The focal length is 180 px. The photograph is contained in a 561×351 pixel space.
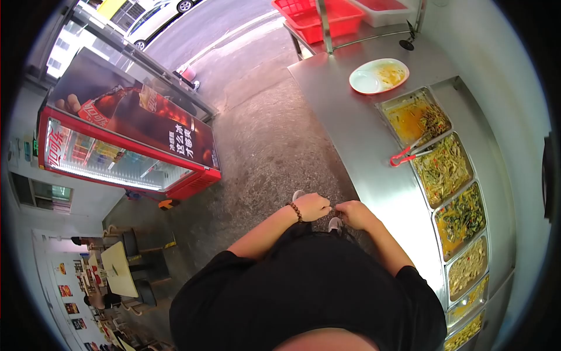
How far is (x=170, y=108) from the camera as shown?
1191 millimetres

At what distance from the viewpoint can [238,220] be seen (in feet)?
5.243

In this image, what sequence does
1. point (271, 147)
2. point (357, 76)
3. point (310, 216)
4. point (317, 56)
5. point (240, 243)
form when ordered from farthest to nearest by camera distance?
1. point (271, 147)
2. point (317, 56)
3. point (357, 76)
4. point (310, 216)
5. point (240, 243)

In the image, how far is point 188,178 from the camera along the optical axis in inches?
56.70

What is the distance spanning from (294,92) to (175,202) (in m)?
1.841

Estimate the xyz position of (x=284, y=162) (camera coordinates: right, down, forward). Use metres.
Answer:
(0.027, -0.132, 1.577)

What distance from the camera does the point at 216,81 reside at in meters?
2.099

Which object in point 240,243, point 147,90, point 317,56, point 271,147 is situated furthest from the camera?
point 271,147

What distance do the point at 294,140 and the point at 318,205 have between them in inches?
46.82

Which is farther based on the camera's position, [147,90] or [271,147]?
[271,147]

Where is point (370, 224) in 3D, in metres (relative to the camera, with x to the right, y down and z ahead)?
(0.239, 0.126, 0.428)

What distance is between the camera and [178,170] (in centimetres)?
147.5

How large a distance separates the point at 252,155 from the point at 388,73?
1311mm

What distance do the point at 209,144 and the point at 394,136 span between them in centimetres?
160.0

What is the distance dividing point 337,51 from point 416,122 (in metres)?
0.536

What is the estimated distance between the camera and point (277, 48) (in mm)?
1900

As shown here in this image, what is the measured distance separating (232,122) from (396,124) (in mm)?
1593

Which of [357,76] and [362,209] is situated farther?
[357,76]

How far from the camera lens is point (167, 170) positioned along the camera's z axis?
5.010ft

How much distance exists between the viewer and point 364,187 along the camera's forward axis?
2.035ft

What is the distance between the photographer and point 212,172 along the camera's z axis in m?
1.496

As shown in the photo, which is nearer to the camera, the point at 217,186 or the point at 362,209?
the point at 362,209

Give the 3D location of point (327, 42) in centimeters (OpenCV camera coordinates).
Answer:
(22.6, -66.0, 67.2)
